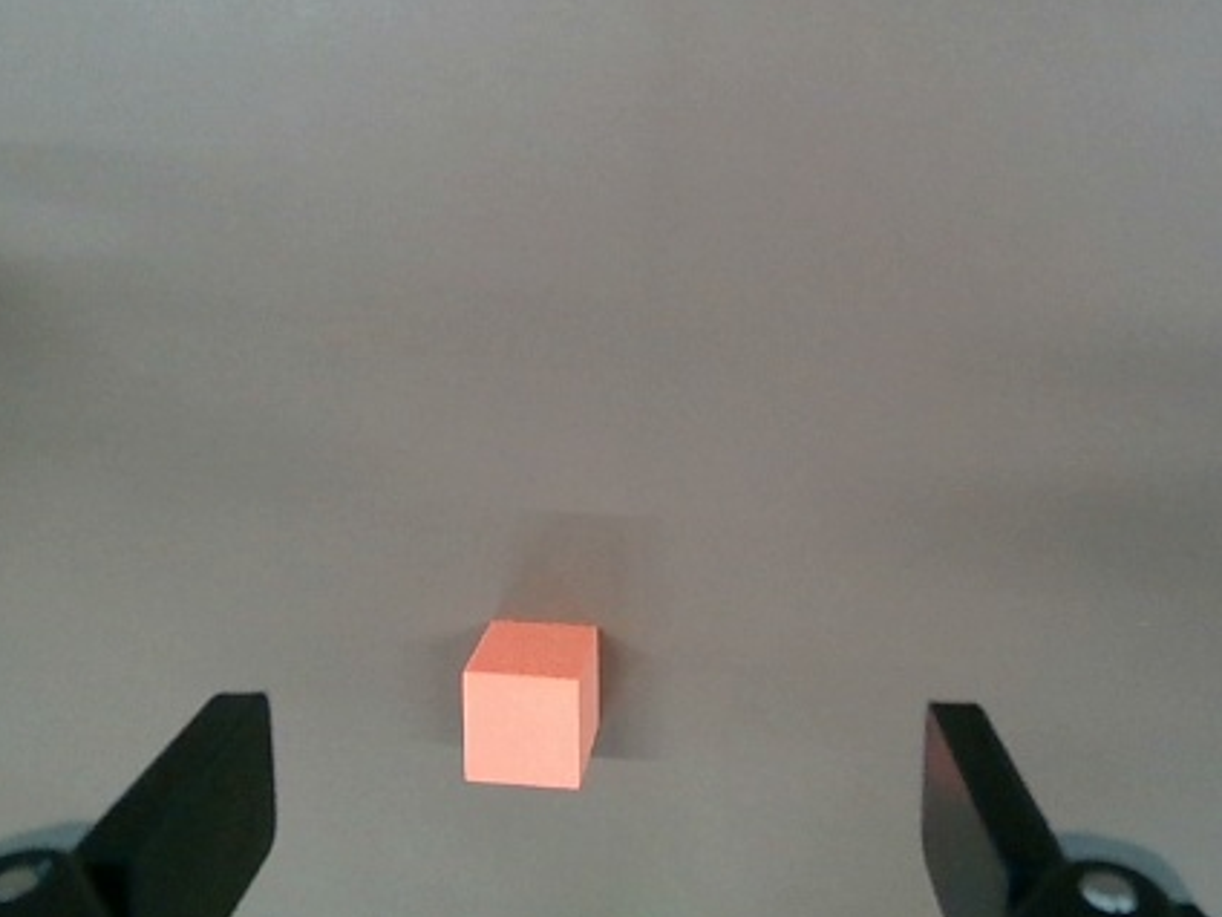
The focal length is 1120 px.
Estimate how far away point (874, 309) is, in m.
0.569
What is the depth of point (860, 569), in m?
0.599
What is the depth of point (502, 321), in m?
0.586
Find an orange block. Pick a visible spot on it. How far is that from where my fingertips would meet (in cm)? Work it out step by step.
Where the fingertips would meet: at (608, 722), depth ≈ 16.4 cm
Orange block: at (531, 679), depth ≈ 56.8 cm
Forward = object depth - fingertip depth = 56.8 - 16.4 = 40.4 cm
Right of the fingertips ≈ -6.6 cm
Down from the fingertips ≈ 12.5 cm
Total distance = sqrt(forward^2 + right^2 + down^2) = sqrt(40.4^2 + (-6.6)^2 + 12.5^2) = 42.8 cm
